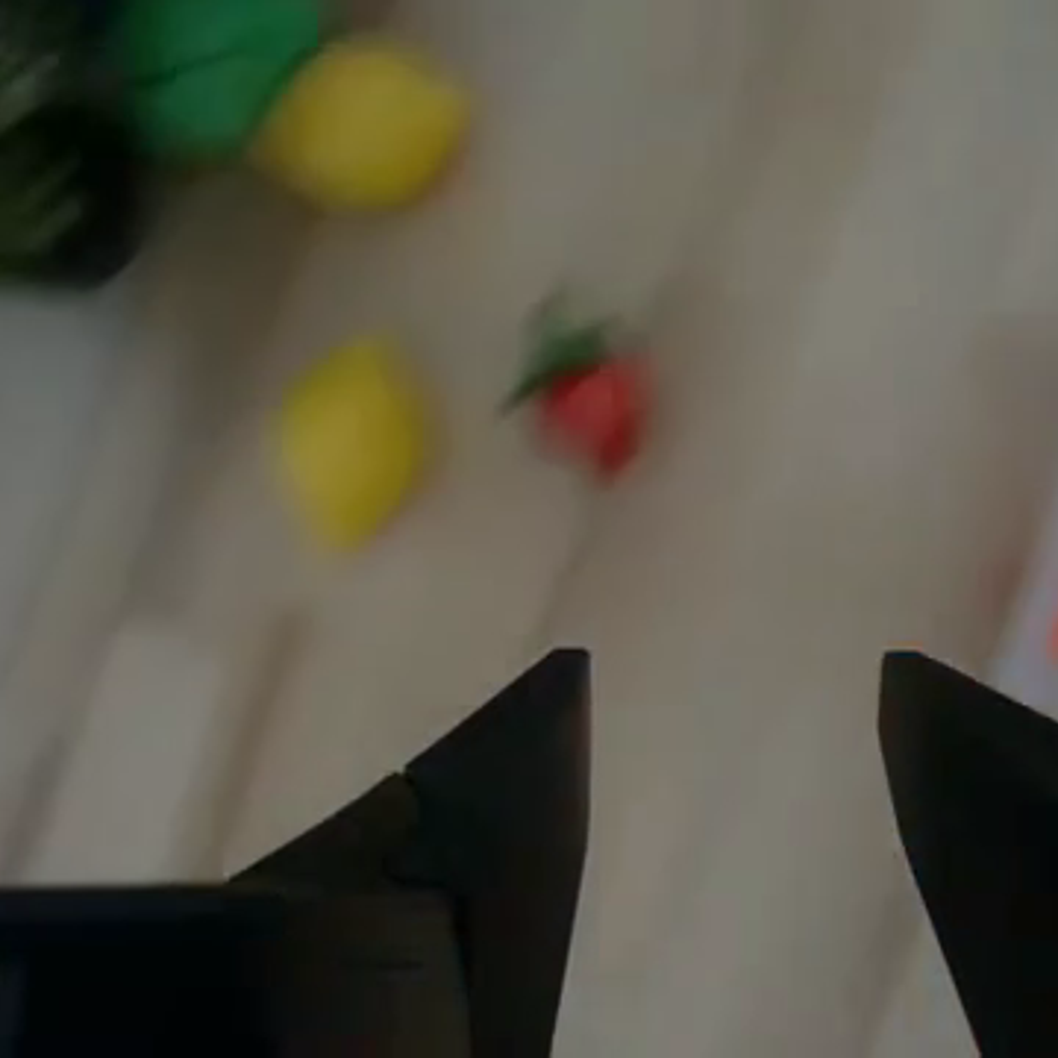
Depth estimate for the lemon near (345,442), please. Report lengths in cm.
Around 26.9 cm
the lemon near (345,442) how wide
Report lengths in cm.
Around 4.8 cm
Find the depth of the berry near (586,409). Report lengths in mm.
Around 273 mm
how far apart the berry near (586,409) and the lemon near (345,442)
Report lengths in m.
Around 0.069 m
